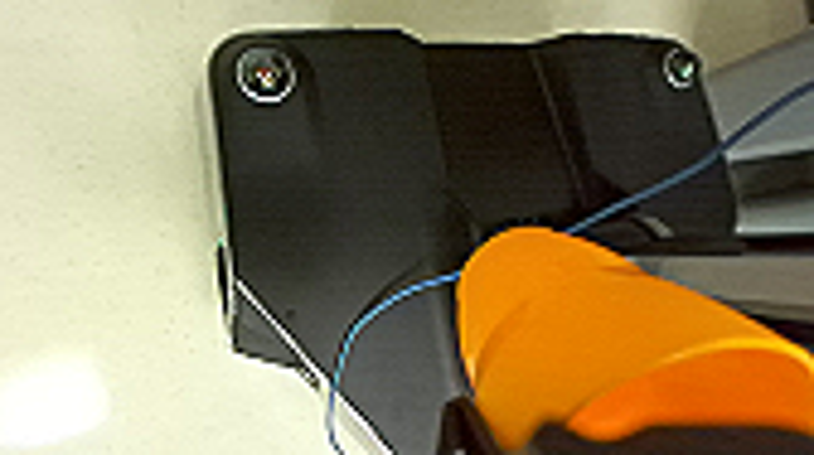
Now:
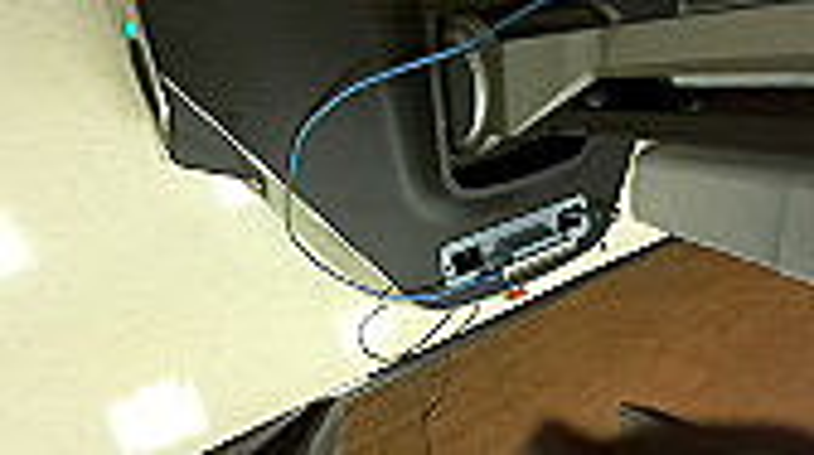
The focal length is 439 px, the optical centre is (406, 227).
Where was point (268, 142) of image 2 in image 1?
[320, 341]
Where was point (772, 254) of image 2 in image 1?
out of view
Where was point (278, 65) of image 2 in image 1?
[337, 270]
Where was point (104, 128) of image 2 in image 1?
[187, 309]
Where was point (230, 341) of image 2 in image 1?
out of view
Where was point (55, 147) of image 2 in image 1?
[143, 325]
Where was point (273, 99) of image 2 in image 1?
[329, 300]
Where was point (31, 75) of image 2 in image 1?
[141, 264]
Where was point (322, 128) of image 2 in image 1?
[370, 330]
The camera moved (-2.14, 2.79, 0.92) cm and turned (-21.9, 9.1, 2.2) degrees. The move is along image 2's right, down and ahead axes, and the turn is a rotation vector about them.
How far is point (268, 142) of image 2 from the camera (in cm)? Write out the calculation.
In image 1: (320, 341)
Lens distortion: small
Corrected for the turn = (320, 341) rotated by (21.9, -9.1, -2.2) degrees = (249, 176)
Shift in y = 176 - 142 = 34 px
Pixels from centre = 176 - 227 = -51 px
Depth = (focal length × move down - pixels from centre × move ahead) / shift = (439 × 2.79 - (-51) × 0.92) / 34 = (1224.81 - (-46.92)) / 34 = 1271.73 / 34 = 37.4 cm
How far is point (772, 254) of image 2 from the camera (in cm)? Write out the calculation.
In image 1: out of view, so can't triangulate
Depth ≈ 89.4 cm
